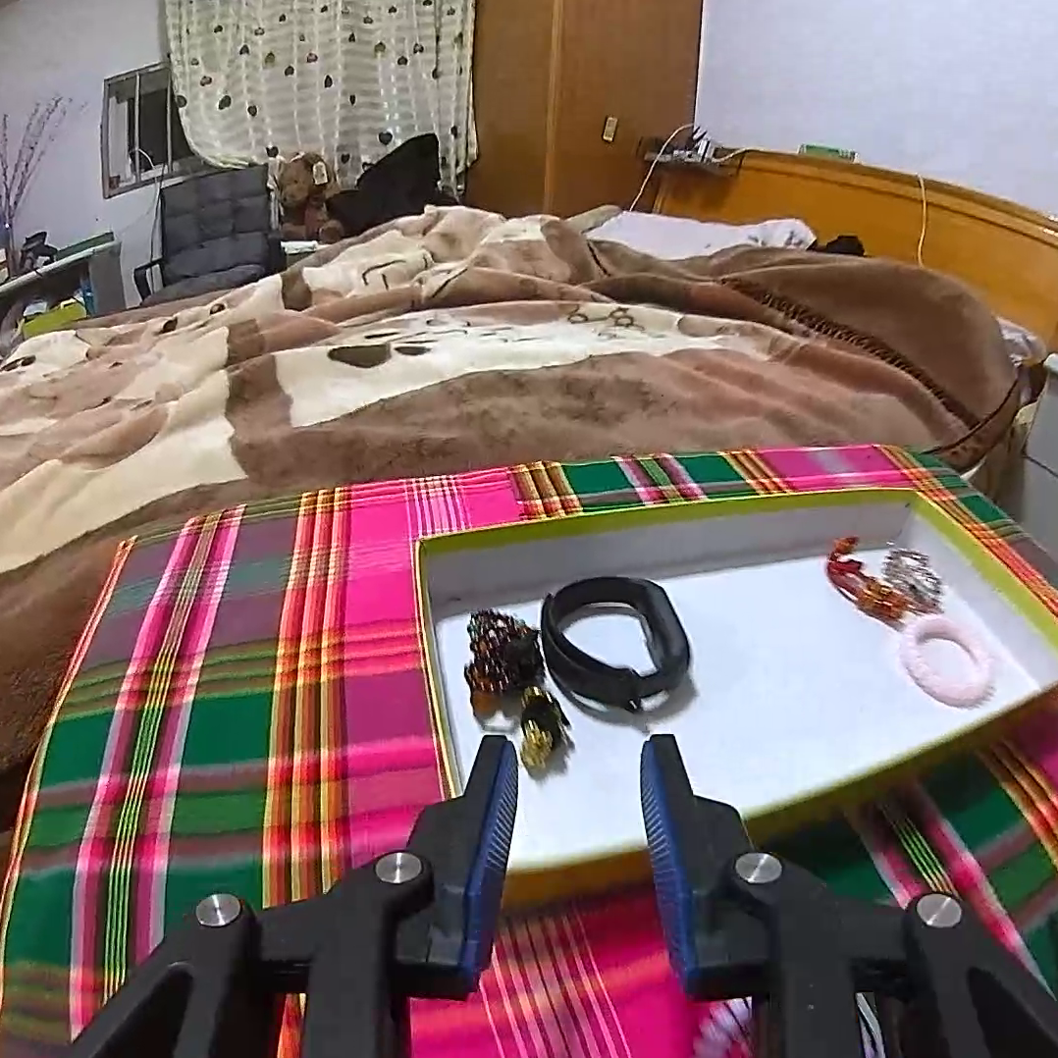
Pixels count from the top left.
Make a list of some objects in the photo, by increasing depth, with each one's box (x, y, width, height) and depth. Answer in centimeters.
- gold black hair clip: [520, 686, 48, 88], 20.4 cm
- black wristband: [540, 577, 151, 136], 21.8 cm
- pink hair tie: [899, 614, 95, 94], 23.5 cm
- red beaded bracelet: [826, 537, 87, 86], 26.9 cm
- silver bracelet: [882, 548, 62, 66], 29.3 cm

